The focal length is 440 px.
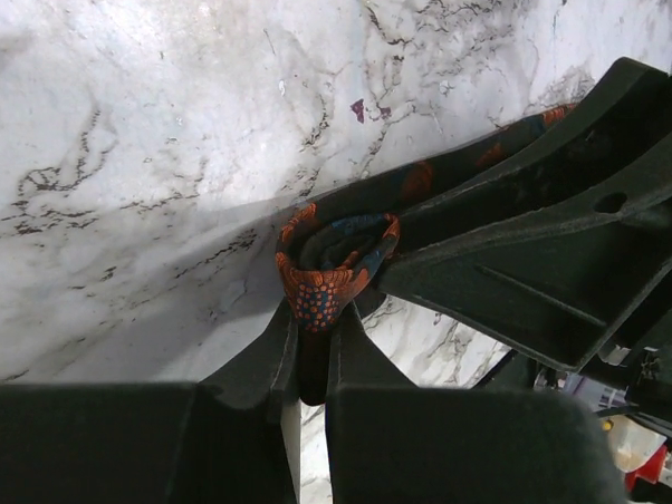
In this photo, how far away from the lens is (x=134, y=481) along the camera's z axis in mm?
30

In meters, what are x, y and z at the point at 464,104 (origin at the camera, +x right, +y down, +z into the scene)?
(0.068, -0.078, 0.228)

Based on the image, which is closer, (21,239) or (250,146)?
(21,239)

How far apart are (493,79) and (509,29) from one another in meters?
0.03

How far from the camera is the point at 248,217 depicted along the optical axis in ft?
0.49

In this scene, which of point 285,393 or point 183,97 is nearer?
point 285,393

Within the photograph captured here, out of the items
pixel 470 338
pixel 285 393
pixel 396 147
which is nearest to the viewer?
pixel 285 393

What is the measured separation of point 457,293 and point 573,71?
260 millimetres

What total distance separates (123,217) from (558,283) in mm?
142

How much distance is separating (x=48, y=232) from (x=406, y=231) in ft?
0.42

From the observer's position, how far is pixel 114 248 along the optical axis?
121 millimetres

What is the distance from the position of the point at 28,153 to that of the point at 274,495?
0.09m

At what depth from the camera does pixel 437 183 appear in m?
0.21

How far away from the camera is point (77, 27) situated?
0.10 meters

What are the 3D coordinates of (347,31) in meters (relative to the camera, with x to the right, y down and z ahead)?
(0.004, -0.081, 0.161)

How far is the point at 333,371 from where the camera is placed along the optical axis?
0.09m

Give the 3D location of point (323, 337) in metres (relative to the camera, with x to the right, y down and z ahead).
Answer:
(-0.003, 0.022, 0.115)

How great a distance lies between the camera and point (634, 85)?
0.16 m

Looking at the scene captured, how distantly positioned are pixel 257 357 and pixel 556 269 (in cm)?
11.0

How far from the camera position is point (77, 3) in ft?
0.33

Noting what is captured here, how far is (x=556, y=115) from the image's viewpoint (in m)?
0.29

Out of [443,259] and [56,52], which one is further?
[443,259]

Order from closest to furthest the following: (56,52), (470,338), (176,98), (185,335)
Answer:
1. (56,52)
2. (176,98)
3. (185,335)
4. (470,338)
